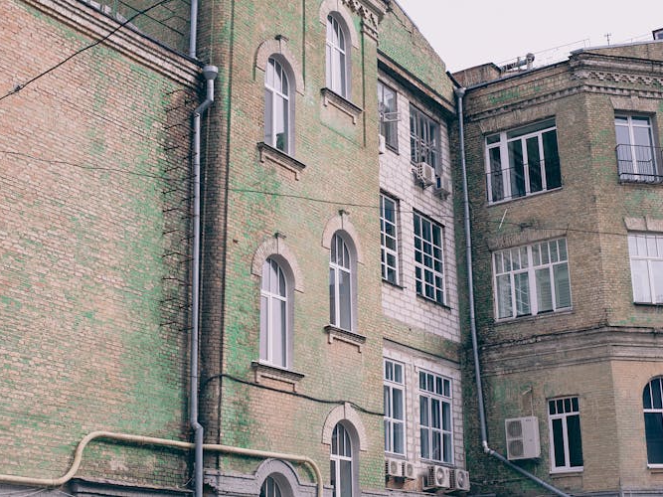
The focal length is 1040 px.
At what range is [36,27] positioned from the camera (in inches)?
613

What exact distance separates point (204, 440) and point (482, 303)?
439 inches

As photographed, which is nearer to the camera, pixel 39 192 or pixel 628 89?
pixel 39 192

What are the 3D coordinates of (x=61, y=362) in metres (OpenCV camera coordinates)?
(-3.81, 1.60, 14.71)

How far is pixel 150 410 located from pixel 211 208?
3.56 m

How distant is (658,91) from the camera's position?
25.9 meters

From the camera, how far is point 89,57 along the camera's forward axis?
16.4 metres

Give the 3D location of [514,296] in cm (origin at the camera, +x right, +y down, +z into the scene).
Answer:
(447, 118, 2550)

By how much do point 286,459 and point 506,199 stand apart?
1124 centimetres

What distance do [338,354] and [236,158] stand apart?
4168 mm

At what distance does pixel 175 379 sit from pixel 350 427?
4279 millimetres

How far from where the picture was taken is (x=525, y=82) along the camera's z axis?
86.9 ft

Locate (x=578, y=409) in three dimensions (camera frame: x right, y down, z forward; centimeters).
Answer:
(560, 365, 2369)

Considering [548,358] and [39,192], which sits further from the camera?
[548,358]

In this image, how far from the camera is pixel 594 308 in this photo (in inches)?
942

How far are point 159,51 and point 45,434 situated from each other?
6.72 meters

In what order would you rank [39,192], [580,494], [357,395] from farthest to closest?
[580,494]
[357,395]
[39,192]

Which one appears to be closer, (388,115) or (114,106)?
(114,106)

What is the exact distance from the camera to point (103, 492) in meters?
14.7

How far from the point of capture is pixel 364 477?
762 inches

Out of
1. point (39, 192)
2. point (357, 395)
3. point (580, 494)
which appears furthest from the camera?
point (580, 494)

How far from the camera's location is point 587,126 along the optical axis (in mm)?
25286

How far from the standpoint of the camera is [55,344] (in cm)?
1467
